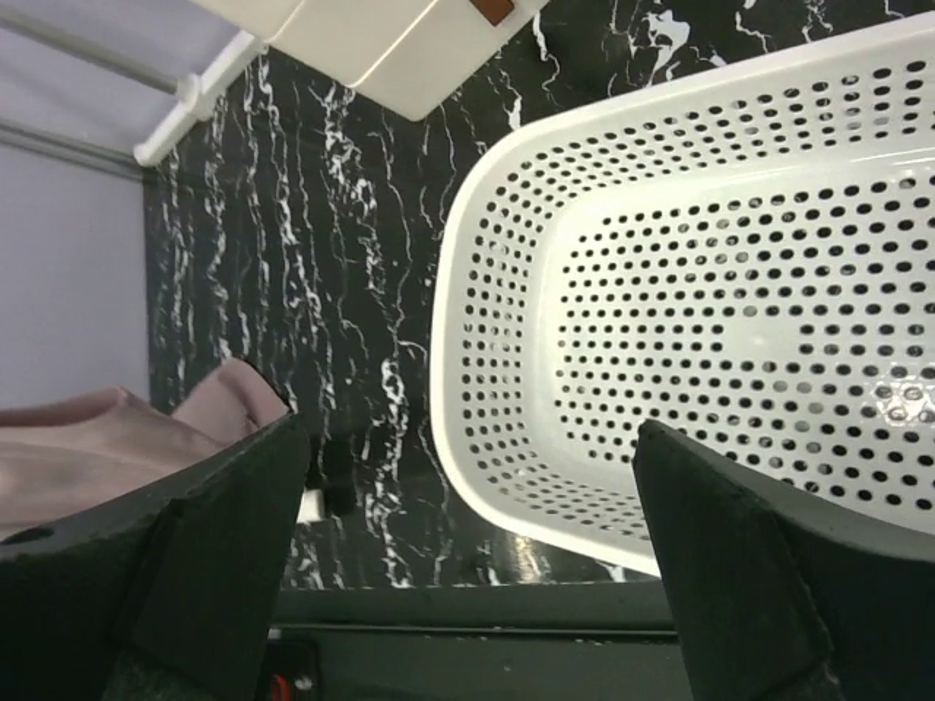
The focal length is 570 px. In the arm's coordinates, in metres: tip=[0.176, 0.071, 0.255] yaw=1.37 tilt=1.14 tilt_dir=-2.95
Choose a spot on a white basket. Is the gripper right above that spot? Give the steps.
White basket: pixel (699, 251)
Spot straight below the gripper: (738, 426)
Error right in the image: about -0.016 m
Error up in the image: about 0.107 m
Image right, in the arm's axes = (cos(yaw), sin(yaw)) = (cos(1.37), sin(1.37)) = (0.199, 0.980)
Image up, in the arm's axes = (-sin(yaw), cos(yaw)) = (-0.980, 0.199)
Move = error right * image right + error up * image up = -0.016 * (0.199, 0.980) + 0.107 * (-0.980, 0.199) = (-0.108, 0.006) m
Goal = tip + move = (0.176, 0.071) + (-0.108, 0.006) = (0.068, 0.077) m
Length of the move = sqrt((-0.108)^2 + 0.006^2) = 0.108 m
Lined up (within 0.02 m)? 0.108 >= 0.02, so no
